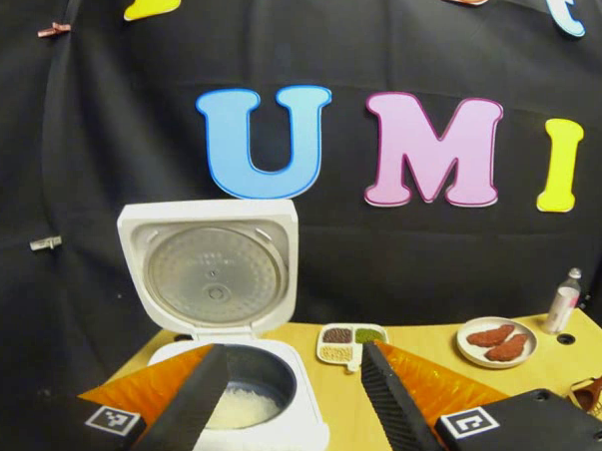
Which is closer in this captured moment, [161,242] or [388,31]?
[161,242]

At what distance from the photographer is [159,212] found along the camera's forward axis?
1.188ft

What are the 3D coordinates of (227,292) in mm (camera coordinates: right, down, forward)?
(-106, 112, 446)

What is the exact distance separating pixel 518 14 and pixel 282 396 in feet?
3.788

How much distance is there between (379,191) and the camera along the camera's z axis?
0.728 m

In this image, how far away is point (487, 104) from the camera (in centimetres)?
64.1

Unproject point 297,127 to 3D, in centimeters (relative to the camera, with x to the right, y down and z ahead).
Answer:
(-0.8, -25.4, 69.6)

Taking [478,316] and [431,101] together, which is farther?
[478,316]

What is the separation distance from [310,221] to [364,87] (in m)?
0.380

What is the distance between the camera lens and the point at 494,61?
1.978ft

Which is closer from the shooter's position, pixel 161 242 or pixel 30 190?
pixel 161 242

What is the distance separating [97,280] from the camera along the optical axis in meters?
0.815

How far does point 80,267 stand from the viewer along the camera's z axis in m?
0.794

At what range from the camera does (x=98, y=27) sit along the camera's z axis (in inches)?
24.11

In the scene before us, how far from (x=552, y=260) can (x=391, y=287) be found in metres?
0.538

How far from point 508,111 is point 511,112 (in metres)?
0.011

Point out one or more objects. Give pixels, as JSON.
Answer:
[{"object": "rice cooker", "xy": [252, 423]}]

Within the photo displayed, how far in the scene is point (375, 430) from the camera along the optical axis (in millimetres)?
415
